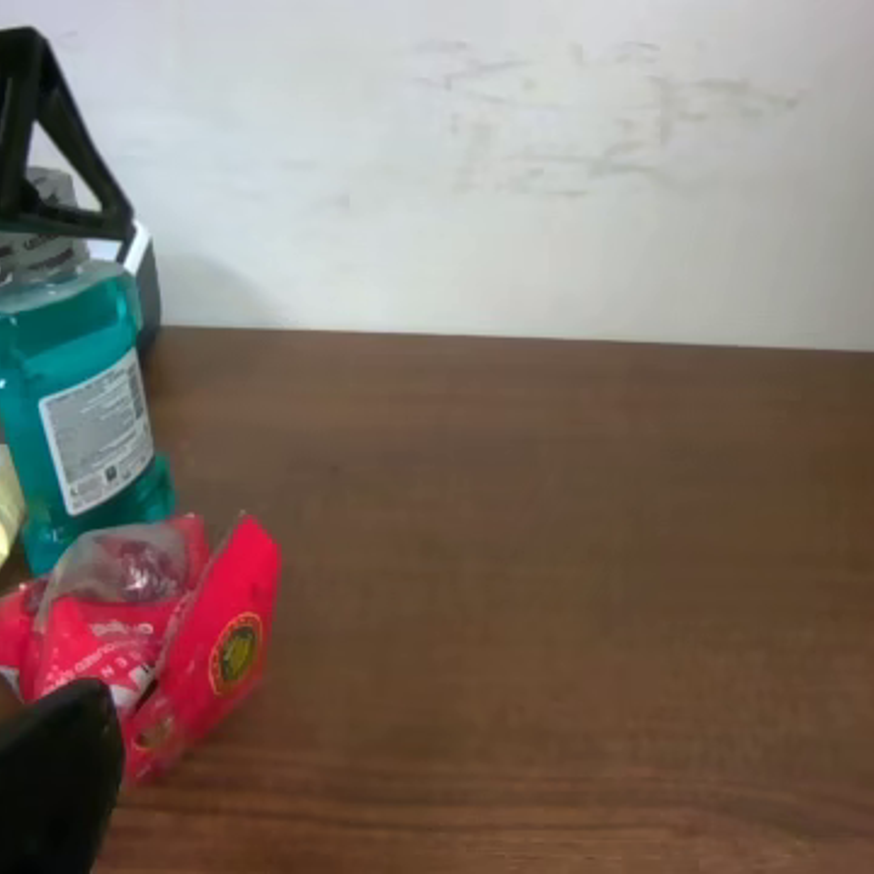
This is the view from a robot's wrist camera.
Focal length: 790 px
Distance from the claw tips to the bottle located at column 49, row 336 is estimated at 28 cm.
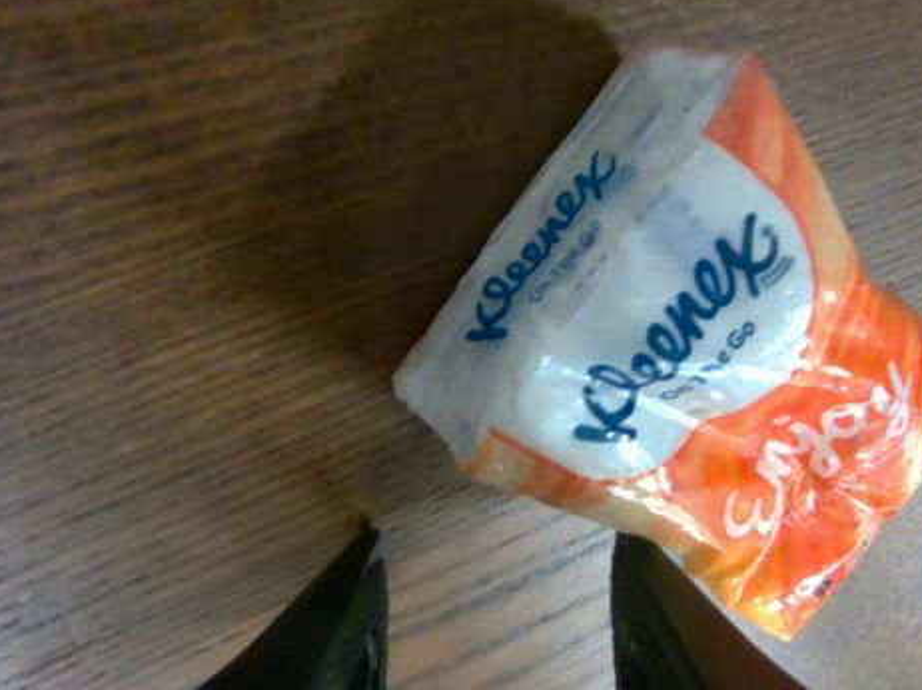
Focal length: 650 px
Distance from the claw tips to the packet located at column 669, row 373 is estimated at 4 cm.
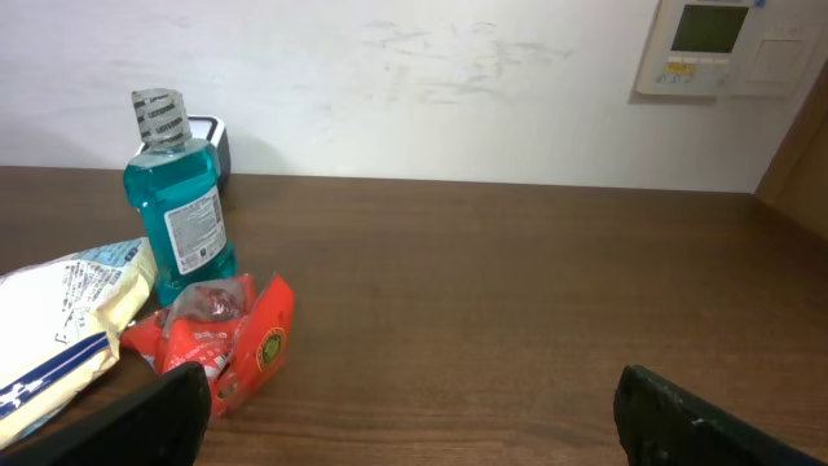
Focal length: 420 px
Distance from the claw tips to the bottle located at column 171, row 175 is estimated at 28 cm.
